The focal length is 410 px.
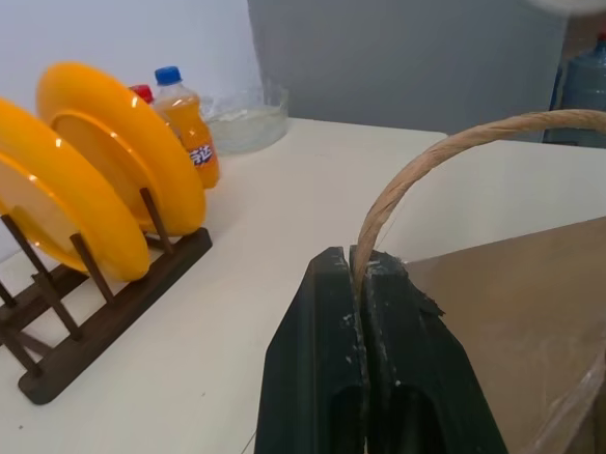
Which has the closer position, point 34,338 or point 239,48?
point 34,338

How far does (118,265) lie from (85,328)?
58mm

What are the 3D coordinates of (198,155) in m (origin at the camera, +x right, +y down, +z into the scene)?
(-0.132, -0.090, 0.525)

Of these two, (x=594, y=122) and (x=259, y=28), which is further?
(x=259, y=28)

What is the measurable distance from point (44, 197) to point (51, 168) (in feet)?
0.10

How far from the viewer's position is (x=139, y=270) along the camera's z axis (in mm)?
360

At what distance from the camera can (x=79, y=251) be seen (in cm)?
33.2

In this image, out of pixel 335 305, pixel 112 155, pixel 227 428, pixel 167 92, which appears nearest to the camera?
pixel 335 305

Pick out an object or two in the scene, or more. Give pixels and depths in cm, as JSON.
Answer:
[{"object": "dark wooden dish rack", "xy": [97, 315], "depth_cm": 35.8}, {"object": "orange soda bottle", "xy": [184, 117], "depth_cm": 49.3}]

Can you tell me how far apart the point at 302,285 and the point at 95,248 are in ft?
0.99

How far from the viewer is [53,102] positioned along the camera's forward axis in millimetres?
356

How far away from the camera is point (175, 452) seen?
258 mm

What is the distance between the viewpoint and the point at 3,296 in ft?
1.22

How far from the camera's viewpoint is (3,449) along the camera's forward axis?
0.28 meters

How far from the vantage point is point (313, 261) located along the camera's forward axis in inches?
3.24

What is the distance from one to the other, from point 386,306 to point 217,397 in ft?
0.83

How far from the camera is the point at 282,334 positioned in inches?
2.76

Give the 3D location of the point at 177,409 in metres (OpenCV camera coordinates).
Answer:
(-0.086, 0.126, 0.284)
